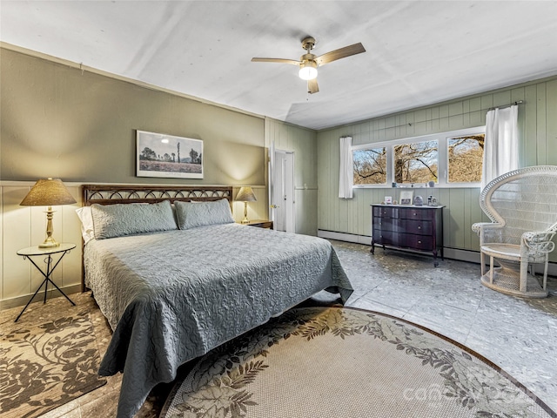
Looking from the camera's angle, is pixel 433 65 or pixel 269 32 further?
pixel 433 65

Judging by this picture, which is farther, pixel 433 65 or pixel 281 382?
pixel 433 65

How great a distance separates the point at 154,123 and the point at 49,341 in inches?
109

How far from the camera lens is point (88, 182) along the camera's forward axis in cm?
310

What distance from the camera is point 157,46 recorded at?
2625 mm

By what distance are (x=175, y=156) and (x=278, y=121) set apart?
241 cm

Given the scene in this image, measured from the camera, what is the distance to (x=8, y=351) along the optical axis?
192 cm

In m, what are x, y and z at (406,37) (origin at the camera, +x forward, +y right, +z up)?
(2.50, 1.25, 1.69)

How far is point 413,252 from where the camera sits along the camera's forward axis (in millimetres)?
4660

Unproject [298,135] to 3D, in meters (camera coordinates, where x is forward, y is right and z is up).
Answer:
(5.82, 0.47, 1.68)

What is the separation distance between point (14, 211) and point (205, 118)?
2650mm

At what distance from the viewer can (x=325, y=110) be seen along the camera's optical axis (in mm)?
4703

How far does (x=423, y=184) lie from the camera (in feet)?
15.0

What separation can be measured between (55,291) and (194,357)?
7.99ft

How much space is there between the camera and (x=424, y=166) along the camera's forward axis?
4.60 meters

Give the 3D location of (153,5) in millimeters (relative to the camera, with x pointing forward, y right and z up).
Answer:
(2064, -1014, 1650)

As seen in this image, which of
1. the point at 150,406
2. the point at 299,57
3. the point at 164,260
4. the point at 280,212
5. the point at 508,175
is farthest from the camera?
the point at 280,212

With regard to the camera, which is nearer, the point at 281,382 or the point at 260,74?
the point at 281,382

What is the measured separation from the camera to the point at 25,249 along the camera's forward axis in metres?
2.48

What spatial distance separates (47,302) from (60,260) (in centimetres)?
45

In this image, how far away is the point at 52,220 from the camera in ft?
9.28

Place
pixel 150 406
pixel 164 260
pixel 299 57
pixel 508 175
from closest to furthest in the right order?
pixel 150 406 < pixel 164 260 < pixel 299 57 < pixel 508 175

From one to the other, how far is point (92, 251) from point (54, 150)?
1360 millimetres
